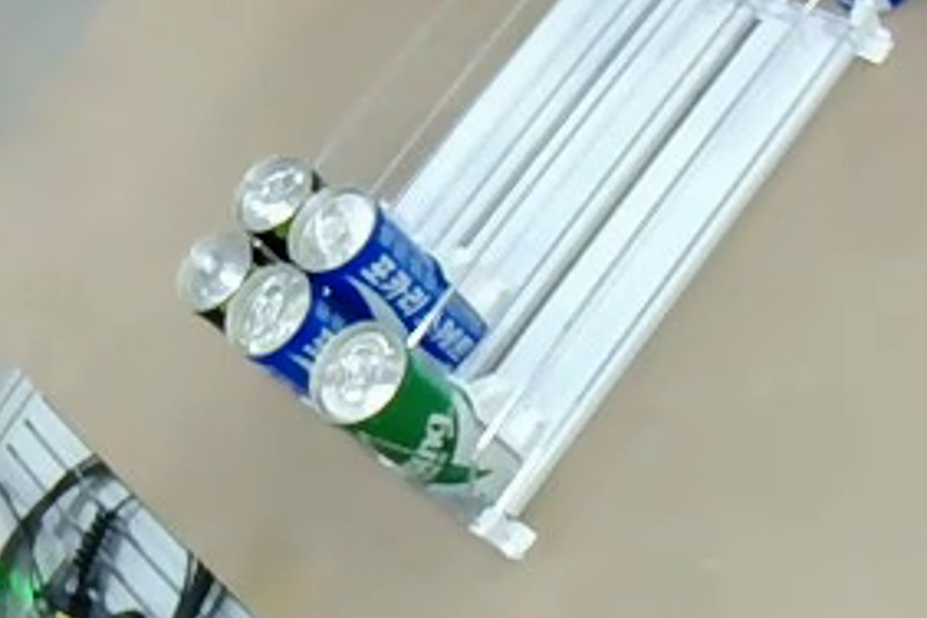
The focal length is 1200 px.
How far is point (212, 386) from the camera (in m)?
0.788
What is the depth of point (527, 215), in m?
0.725
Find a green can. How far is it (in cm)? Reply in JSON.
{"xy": [379, 386], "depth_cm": 54.6}
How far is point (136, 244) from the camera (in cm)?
87.8
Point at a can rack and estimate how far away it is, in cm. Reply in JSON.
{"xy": [619, 139], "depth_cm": 71.9}
